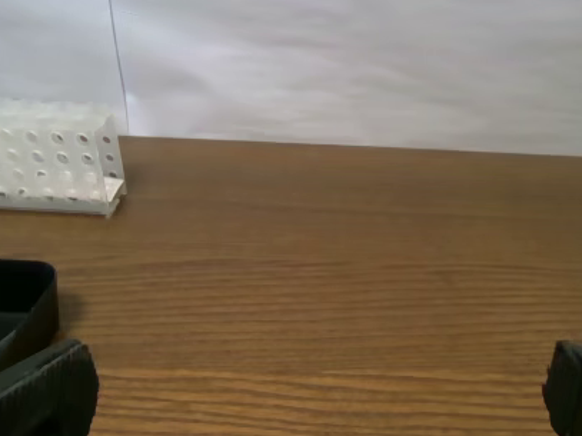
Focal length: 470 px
How far back from the lens is the rack near column 7, row 156? Use cm. Return JSON. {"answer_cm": 43.7}
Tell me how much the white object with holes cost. I can't tell what it cost from the photo.
Who's farther from the camera here, the surface at column 566, row 2 or the surface at column 238, row 268? Return JSON. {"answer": "surface at column 566, row 2"}
Please compare the surface at column 289, row 216 and the surface at column 382, row 340 and say which is nearer to the camera. Return JSON. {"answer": "surface at column 382, row 340"}
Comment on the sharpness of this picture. The picture is somewhat soft, with fine detail slightly blurred.
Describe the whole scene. A brown wood-grain surface fills most of the view, with a pale, plain backdrop behind it. A white object with rows of round holes sits at the left near the back, and part of a black, open-topped object shows in front of it at the left edge. Dark gripper fingers show at the lower left and lower right, and the middle of the surface is empty.
By what amount is the surface at column 409, row 215 deeper than the surface at column 49, row 268? Use cm. Return JSON. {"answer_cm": 16.0}
